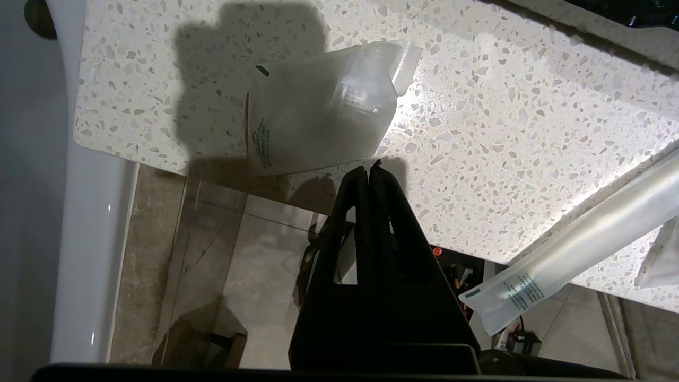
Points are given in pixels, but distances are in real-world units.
distance from pixel (573, 347) to pixel (270, 174) is roughly 1.68 m
Of the two, pixel (151, 88) and pixel (573, 347), the one nearest the camera is pixel (151, 88).
Pixel (292, 268) is farther from the camera than pixel (438, 172) by 1.06 m.
Measured from the camera, pixel (602, 114) is 0.18 m away.
